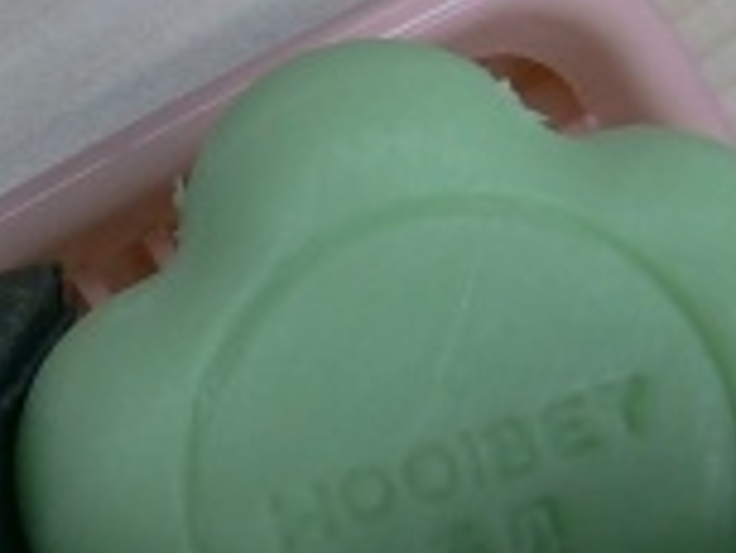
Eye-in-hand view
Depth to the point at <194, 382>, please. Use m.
Around 0.074 m.

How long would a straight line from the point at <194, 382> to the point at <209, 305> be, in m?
It comes to 0.006 m.

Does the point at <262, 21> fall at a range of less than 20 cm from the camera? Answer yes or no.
Yes

